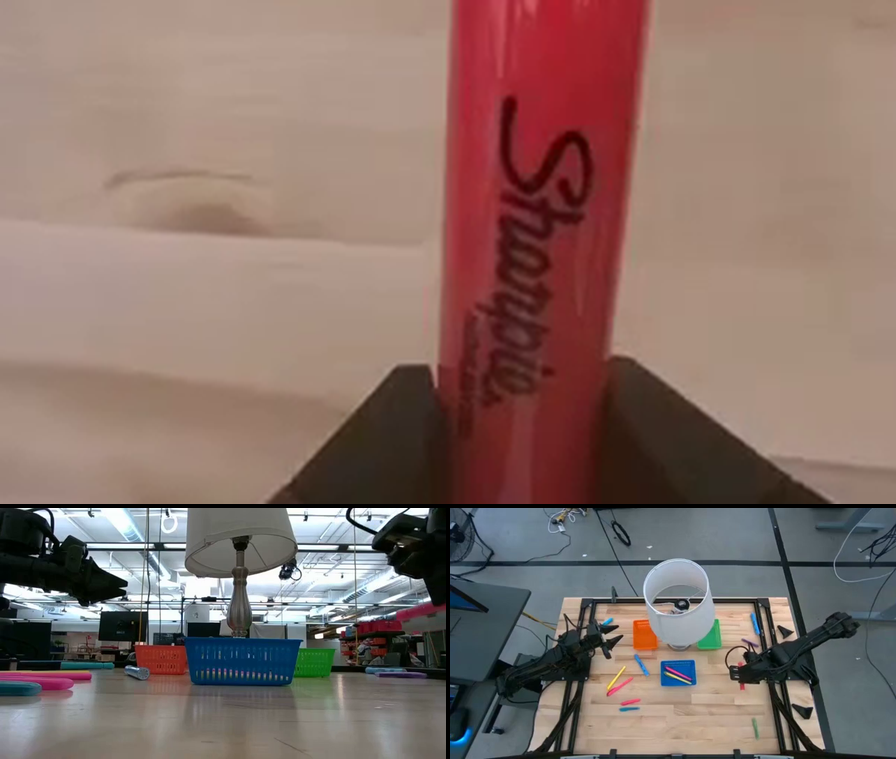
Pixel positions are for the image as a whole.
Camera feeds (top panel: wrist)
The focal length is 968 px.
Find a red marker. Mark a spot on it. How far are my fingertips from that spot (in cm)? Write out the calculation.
Where the fingertips would meet: pixel (506, 403), depth ~ 10.9 cm
Red marker: pixel (550, 205), depth ~ 8.3 cm
Ahead = object depth - fingertip depth = 8.3 - 10.9 = -2.6 cm
Right of the fingertips ~ 0.1 cm
Down from the fingertips ~ -2.2 cm
Distance = sqrt(ahead**2 + right**2 + down**2) = sqrt((-2.6)**2 + 0.1**2 + (-2.2)**2) = 3.4 cm
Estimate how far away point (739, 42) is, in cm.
18.0
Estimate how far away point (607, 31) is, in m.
0.079
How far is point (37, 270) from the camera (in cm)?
24.3
